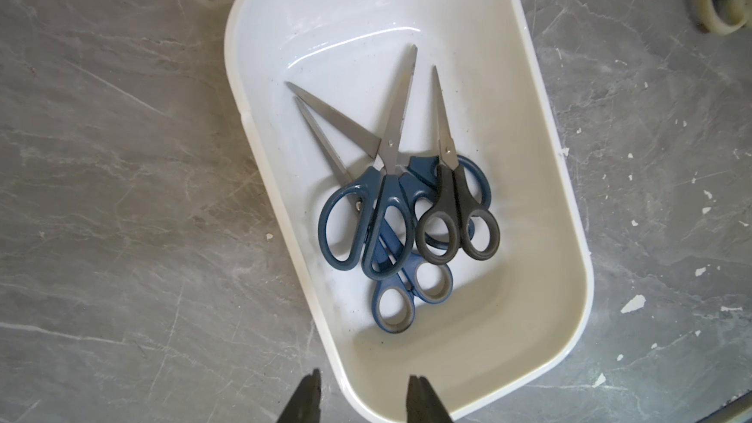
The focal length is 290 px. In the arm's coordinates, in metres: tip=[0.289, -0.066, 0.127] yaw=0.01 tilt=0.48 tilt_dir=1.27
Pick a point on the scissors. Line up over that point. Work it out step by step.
Scissors: at (408, 291)
Spot straight below the gripper: (334, 299)
Offset right in the image: about 0.054 m
Offset up in the image: about 0.004 m
Image right, in the arm's axes = (cos(yaw), sin(yaw)) = (cos(0.01), sin(0.01)) = (1.000, 0.010)
Image up, in the arm's axes = (-sin(yaw), cos(yaw)) = (-0.010, 1.000)
Move = offset right * image right + offset up * image up = 0.054 * (1.000, 0.010) + 0.004 * (-0.010, 1.000) = (0.054, 0.005) m
Target = tip + move = (0.289, -0.066) + (0.054, 0.005) = (0.343, -0.061) m
Distance to move = sqrt(0.054^2 + 0.005^2) = 0.054 m
Lined up already (within 0.02 m)? 0.054 >= 0.02, so no
